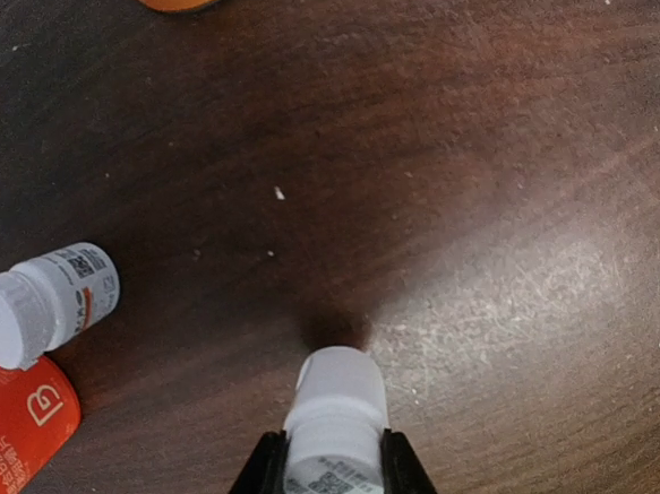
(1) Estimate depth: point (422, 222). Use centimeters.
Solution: Somewhere near 13.2 cm.
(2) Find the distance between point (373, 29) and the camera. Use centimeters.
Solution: It's about 11.9 cm away.
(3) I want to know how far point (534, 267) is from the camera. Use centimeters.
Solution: 13.3 cm from the camera.
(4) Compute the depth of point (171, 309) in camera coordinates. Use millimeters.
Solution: Maybe 143 mm.
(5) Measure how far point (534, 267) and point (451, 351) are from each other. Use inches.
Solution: Around 1.8 in.
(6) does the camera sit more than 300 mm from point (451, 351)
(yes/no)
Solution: No
